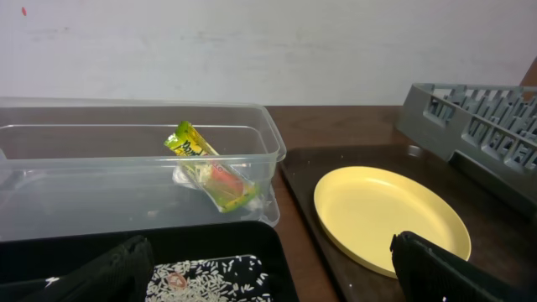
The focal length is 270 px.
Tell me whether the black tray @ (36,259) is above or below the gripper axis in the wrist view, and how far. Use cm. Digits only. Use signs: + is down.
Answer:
11.0
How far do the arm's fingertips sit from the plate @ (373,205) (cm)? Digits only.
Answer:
30.9
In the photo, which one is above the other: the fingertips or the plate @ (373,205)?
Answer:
the plate @ (373,205)
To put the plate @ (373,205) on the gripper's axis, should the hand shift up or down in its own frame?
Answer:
down
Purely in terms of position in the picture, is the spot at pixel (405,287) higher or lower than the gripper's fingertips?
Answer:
lower
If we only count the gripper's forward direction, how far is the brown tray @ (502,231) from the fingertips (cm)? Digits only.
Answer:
20.4
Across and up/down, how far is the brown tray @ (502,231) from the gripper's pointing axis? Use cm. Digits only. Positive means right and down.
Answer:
[30.6, 17.9]
